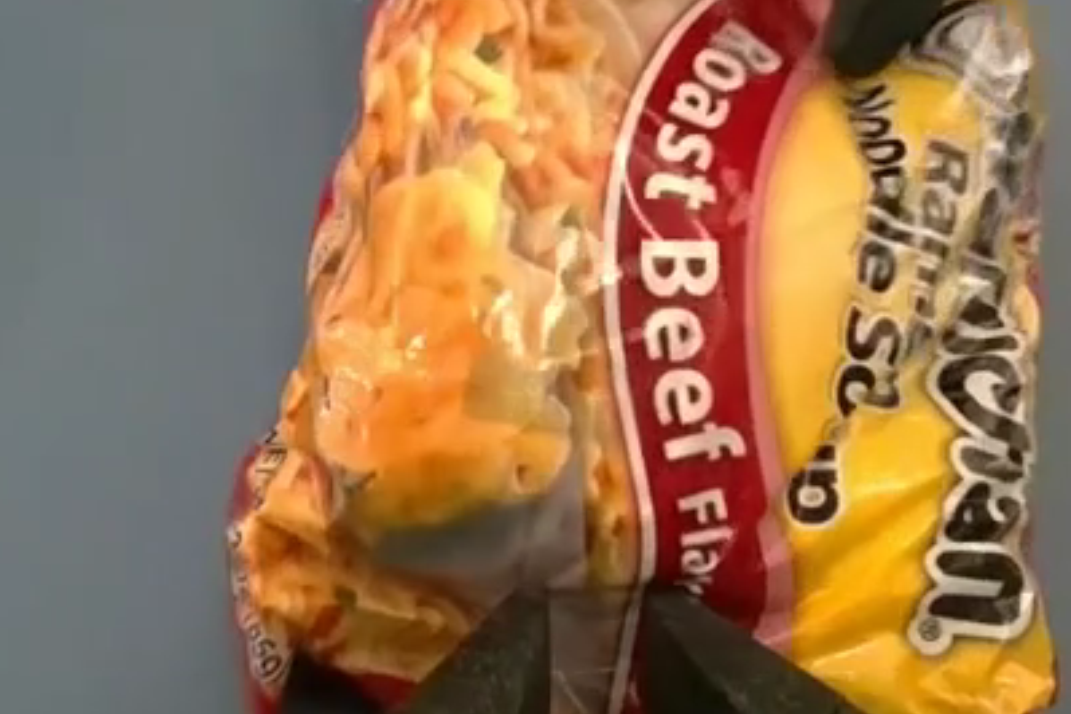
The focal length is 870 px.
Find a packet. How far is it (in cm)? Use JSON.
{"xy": [664, 377], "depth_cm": 10.5}
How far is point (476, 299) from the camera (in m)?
0.101
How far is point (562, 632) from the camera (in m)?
0.107
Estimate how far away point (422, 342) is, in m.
0.100
